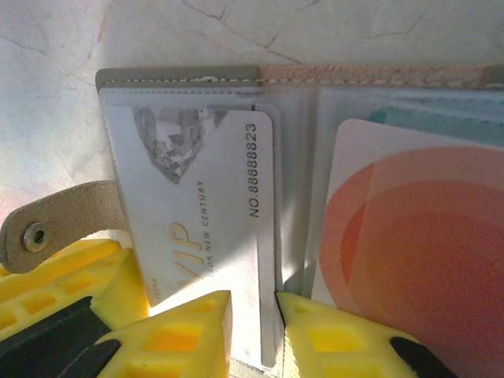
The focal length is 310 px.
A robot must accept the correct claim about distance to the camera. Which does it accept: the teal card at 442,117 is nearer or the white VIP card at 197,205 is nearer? the teal card is nearer
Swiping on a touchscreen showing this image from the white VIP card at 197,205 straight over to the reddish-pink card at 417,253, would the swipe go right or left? right
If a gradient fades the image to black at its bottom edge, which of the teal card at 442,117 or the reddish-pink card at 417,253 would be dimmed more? the reddish-pink card
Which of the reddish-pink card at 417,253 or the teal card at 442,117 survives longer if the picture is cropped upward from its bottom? the teal card
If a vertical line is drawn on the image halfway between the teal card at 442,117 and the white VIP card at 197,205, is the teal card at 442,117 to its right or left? right
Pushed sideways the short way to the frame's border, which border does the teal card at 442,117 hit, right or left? right
